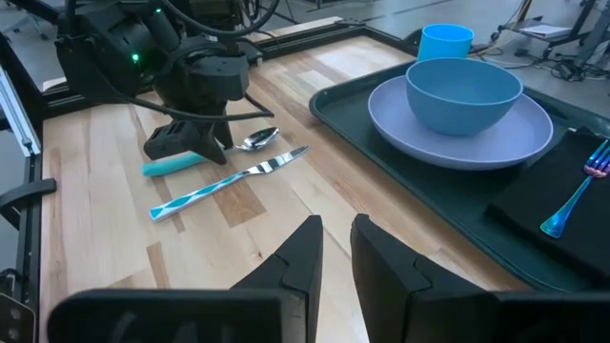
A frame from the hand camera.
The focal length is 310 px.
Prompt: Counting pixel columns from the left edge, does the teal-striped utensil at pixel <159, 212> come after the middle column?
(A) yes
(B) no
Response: (B) no

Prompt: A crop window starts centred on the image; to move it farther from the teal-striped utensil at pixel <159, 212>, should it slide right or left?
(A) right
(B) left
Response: (A) right

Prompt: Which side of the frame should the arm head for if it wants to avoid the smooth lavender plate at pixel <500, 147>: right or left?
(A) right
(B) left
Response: (B) left

